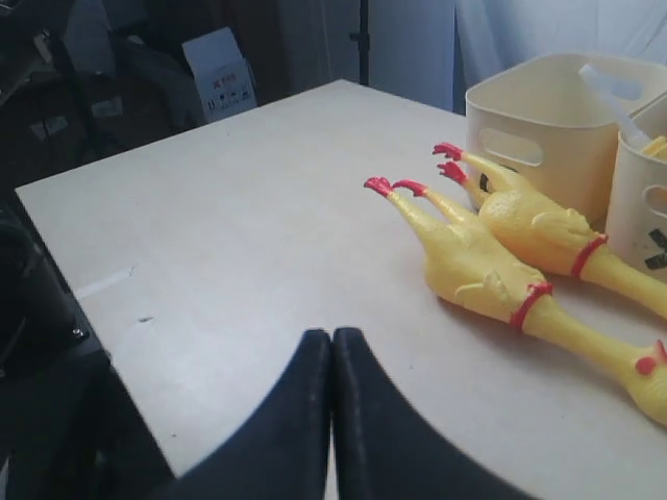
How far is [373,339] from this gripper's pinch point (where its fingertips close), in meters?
0.39

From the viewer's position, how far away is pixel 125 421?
1.503 feet

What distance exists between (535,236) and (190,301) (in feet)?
1.23

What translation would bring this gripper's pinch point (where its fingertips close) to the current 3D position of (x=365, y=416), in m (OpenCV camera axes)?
(0.006, -0.003, -0.041)

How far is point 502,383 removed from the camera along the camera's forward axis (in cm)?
44.4

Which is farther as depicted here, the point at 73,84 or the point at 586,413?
the point at 73,84

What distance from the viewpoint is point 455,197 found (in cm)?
70.7

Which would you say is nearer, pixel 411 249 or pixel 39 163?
pixel 411 249

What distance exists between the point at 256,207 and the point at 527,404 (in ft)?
1.47

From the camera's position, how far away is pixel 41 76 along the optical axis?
1751 millimetres

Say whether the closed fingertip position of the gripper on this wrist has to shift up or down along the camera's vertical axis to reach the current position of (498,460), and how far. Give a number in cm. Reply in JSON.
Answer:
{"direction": "down", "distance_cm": 14.2}

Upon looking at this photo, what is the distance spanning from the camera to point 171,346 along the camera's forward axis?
20.45 inches

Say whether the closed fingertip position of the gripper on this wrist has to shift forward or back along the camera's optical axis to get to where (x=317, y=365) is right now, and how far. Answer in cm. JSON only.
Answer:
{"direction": "back", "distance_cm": 2.4}

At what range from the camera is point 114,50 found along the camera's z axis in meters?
2.14

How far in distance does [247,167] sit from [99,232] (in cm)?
25.2

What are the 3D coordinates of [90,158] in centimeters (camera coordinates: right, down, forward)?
(-85.3, -24.6, 182.5)

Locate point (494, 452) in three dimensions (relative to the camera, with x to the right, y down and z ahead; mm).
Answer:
(123, 170, 393)

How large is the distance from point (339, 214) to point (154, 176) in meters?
0.35

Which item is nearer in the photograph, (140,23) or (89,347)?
(89,347)

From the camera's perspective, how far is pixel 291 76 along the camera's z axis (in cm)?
216.4

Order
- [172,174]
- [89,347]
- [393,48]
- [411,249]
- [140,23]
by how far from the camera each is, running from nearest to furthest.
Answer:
1. [89,347]
2. [411,249]
3. [172,174]
4. [393,48]
5. [140,23]

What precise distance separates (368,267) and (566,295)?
0.21m

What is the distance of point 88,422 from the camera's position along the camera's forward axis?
1.513 ft

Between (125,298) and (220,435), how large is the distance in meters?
0.24

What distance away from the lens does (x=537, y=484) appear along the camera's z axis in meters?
0.37

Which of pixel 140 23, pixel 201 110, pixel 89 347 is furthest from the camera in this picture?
pixel 140 23

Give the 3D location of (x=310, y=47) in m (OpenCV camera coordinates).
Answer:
(-0.086, -0.704, 2.001)
